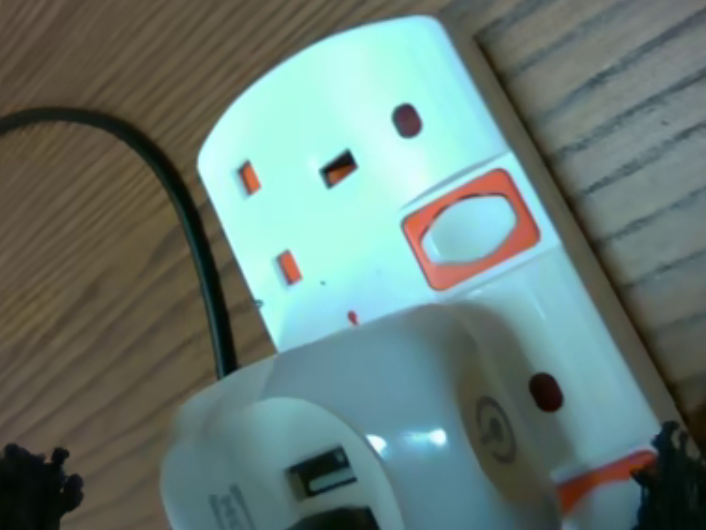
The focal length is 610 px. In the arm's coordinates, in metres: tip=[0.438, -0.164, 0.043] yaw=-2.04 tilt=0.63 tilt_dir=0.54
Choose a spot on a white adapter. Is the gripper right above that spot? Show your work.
White adapter: pixel (379, 459)
Spot straight below the gripper: (353, 482)
Offset right in the picture ≈ 0.008 m
Offset up in the picture ≈ 0.009 m
Picture right, in the arm's axes = (cos(yaw), sin(yaw)) = (cos(-2.04), sin(-2.04)) = (-0.452, -0.892)
Picture up, in the arm's axes = (-sin(yaw), cos(yaw)) = (0.892, -0.452)
Move = offset right × picture right + offset up × picture up = 0.008 × (-0.452, -0.892) + 0.009 × (0.892, -0.452) = (0.004, -0.011) m
Target = tip + move = (0.438, -0.164) + (0.004, -0.011) = (0.442, -0.175) m
Distance to move = √(0.004² + (-0.011)²) = 0.012 m
Lined up (within 0.02 m)? 0.012 < 0.02, so yes
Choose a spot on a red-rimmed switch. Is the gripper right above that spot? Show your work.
Red-rimmed switch: pixel (467, 238)
Spot straight below the gripper: (353, 482)
Offset right in the picture ≈ 0.006 m
Offset up in the picture ≈ 0.037 m
Picture right, in the arm's axes = (cos(yaw), sin(yaw)) = (cos(-2.04), sin(-2.04)) = (-0.452, -0.892)
Picture up, in the arm's axes = (-sin(yaw), cos(yaw)) = (0.892, -0.452)
Move = offset right × picture right + offset up × picture up = 0.006 × (-0.452, -0.892) + 0.037 × (0.892, -0.452) = (0.030, -0.022) m
Target = tip + move = (0.438, -0.164) + (0.030, -0.022) = (0.468, -0.186) m
Distance to move = √(0.030² + (-0.022)²) = 0.037 m
Lined up (within 0.02 m)? 0.037 ≥ 0.02, so no
